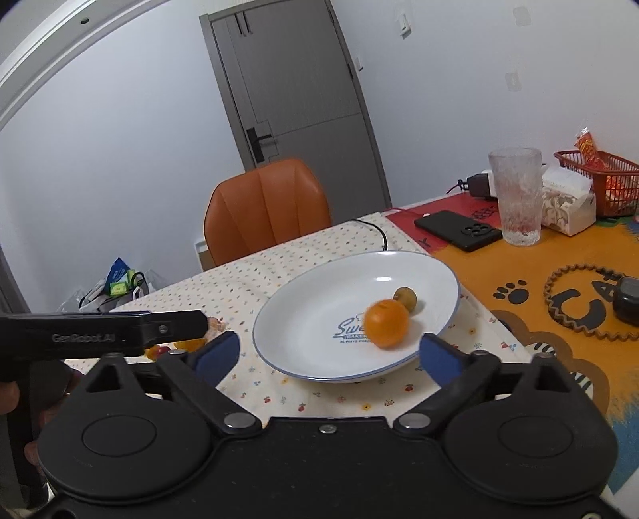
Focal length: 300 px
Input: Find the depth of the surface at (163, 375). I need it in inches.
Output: 2.9 in
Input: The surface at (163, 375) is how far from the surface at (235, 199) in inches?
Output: 42.2 in
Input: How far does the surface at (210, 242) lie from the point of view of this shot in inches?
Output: 40.2 in
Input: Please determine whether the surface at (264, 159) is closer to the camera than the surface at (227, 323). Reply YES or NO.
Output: NO
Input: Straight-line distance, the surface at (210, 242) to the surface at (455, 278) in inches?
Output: 37.1 in
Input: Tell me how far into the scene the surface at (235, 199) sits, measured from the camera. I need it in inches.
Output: 41.9 in
